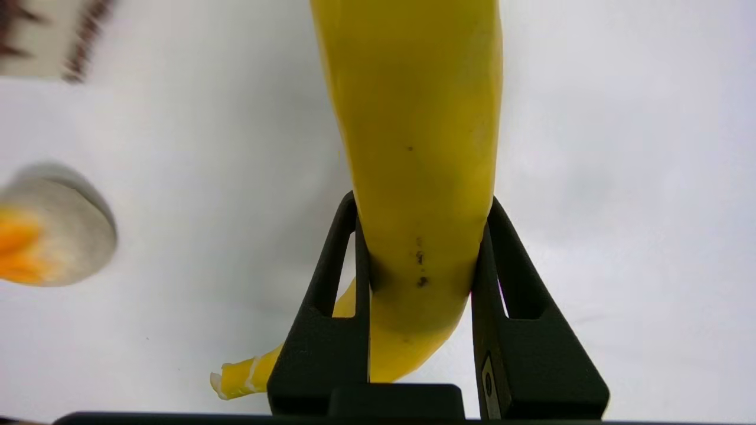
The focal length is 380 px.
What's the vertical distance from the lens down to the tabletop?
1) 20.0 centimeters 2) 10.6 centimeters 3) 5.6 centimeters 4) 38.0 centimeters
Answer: 1
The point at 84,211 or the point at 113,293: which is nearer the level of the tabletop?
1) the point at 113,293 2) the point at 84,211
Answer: 1
